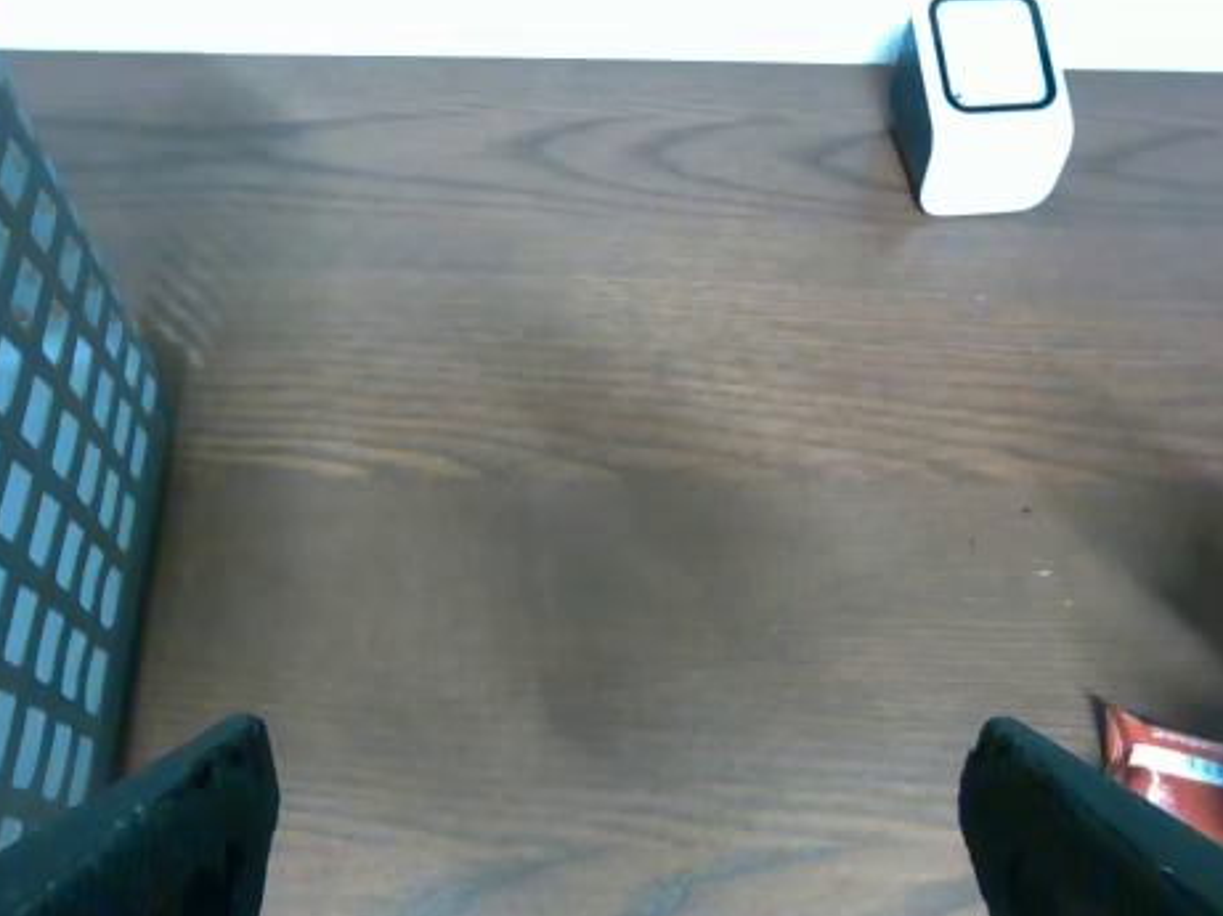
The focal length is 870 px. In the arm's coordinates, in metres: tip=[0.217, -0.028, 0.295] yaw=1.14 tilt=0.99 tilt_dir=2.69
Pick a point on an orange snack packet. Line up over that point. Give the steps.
Orange snack packet: at (1195, 776)
Where the gripper would land: (587, 912)
Gap right in the picture ≈ 0.263 m
Gap up in the picture ≈ 0.053 m
Picture right, in the arm's axes = (cos(yaw), sin(yaw)) = (cos(1.14), sin(1.14)) = (0.418, 0.909)
Picture up, in the arm's axes = (-sin(yaw), cos(yaw)) = (-0.909, 0.418)
Move = gap right × picture right + gap up × picture up = 0.263 × (0.418, 0.909) + 0.053 × (-0.909, 0.418) = (0.062, 0.261) m
New position = tip + move = (0.217, -0.028) + (0.062, 0.261) = (0.279, 0.233) m
Distance to move = √(0.062² + 0.261²) = 0.268 m
Lined up before moving (within 0.02 m)? 0.268 ≥ 0.02, so no
